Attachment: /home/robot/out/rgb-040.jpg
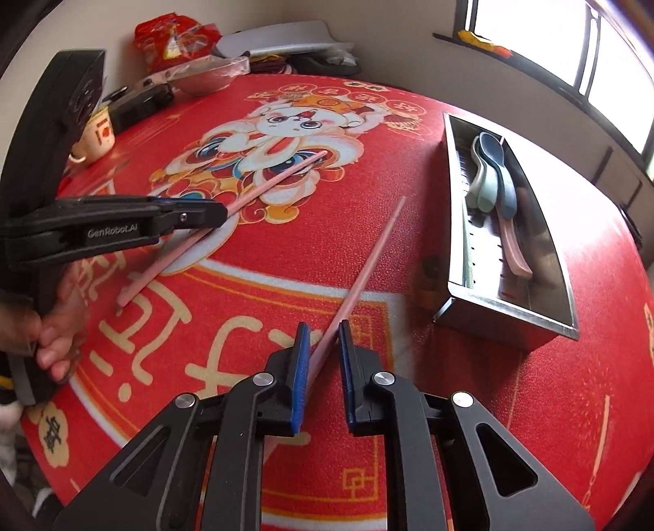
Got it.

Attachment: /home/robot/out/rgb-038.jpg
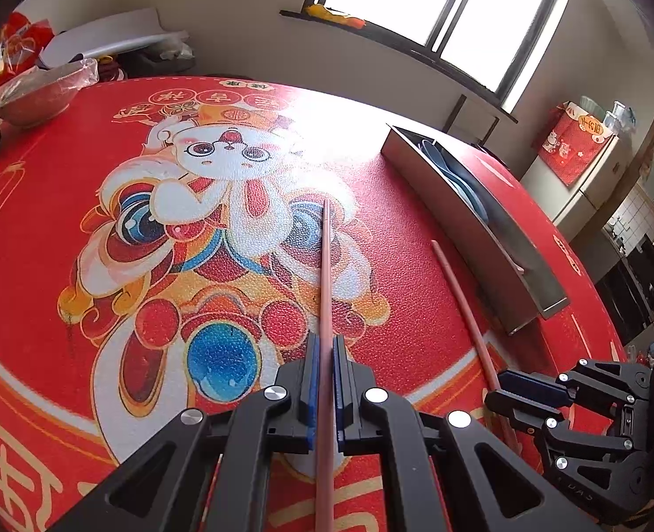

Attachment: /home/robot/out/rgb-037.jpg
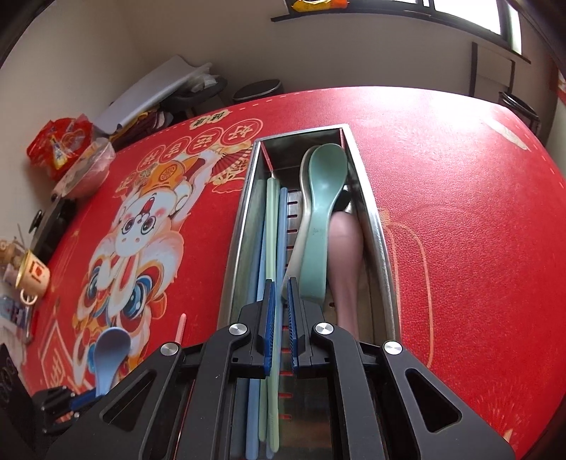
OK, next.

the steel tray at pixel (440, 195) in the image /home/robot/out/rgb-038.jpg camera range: 10 inches.
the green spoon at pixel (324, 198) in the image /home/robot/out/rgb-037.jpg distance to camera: 6 inches.
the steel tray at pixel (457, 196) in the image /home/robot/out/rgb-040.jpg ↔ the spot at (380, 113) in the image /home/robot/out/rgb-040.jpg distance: 10 inches.
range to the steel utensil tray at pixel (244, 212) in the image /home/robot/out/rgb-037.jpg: 6 inches.
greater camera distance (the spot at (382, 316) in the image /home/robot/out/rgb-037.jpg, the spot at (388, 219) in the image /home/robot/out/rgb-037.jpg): The spot at (388, 219) in the image /home/robot/out/rgb-037.jpg.
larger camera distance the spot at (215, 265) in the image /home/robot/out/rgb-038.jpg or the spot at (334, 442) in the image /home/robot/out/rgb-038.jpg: The spot at (215, 265) in the image /home/robot/out/rgb-038.jpg.
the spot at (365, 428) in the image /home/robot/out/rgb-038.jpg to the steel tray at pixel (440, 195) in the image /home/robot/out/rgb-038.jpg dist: 9 inches.
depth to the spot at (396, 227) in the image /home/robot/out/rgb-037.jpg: 6 inches.
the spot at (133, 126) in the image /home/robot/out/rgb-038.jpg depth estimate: 8 inches.
